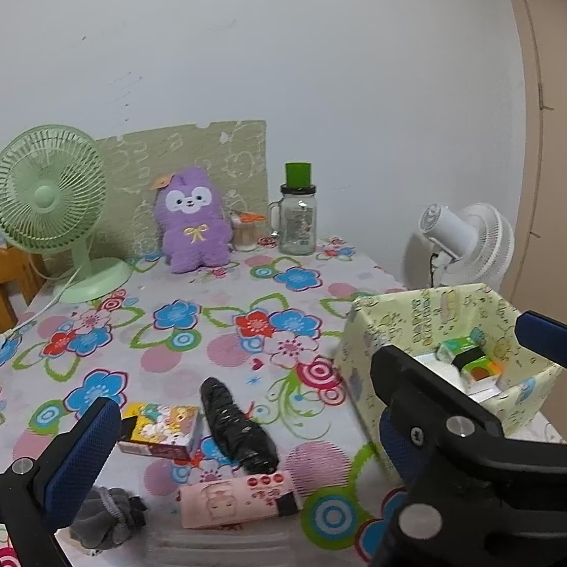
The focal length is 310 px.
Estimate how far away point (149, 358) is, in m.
0.38
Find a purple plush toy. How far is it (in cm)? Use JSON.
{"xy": [195, 229], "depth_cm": 57.2}
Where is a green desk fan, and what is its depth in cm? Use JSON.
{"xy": [45, 181], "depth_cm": 36.9}
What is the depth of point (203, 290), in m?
0.53
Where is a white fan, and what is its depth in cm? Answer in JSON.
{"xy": [474, 239], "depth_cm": 66.0}
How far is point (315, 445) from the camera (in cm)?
26.5
